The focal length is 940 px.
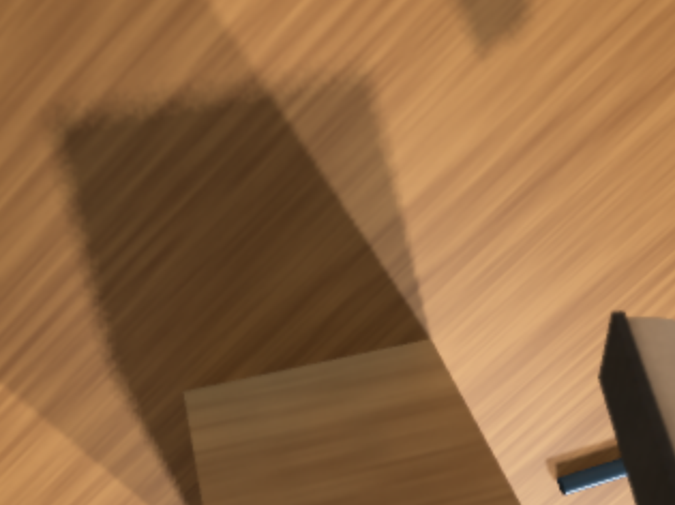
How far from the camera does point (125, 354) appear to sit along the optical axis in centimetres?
12.1

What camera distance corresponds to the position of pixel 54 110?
0.10 meters

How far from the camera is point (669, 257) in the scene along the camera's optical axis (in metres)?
0.14

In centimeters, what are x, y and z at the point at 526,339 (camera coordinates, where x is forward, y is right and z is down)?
(13.7, 2.7, 1.3)

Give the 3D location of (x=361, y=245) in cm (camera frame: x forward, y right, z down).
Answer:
(12.1, 0.3, -0.1)

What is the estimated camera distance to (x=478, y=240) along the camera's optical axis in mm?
125

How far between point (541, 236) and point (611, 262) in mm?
13

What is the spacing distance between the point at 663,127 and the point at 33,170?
0.08m

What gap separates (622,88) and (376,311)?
4.3 centimetres

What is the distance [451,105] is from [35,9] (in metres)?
0.05

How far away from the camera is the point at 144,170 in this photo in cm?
10.7

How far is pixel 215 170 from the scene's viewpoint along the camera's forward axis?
4.32 inches

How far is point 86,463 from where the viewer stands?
0.423 feet

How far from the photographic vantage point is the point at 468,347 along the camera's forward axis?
13.5 cm
